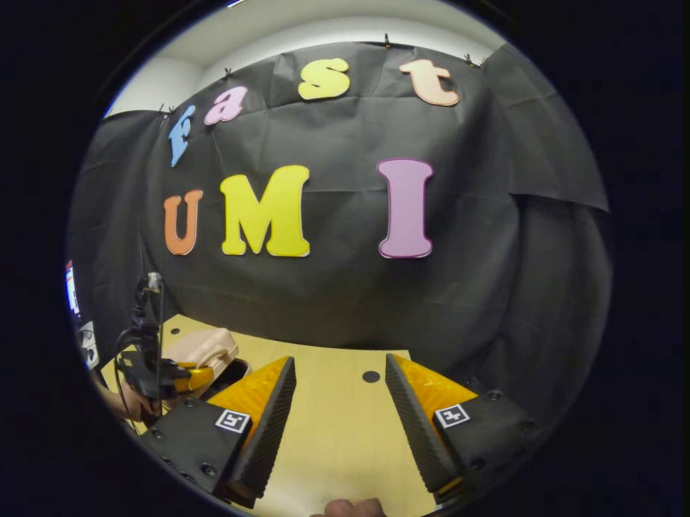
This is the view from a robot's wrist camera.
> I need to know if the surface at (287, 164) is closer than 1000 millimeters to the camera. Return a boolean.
true
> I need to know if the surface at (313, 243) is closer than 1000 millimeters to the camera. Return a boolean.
true
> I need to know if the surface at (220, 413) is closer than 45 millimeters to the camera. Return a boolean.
false
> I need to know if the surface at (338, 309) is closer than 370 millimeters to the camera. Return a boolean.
false
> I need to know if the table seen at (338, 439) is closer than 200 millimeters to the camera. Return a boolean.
false
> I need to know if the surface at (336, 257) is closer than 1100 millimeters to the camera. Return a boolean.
true
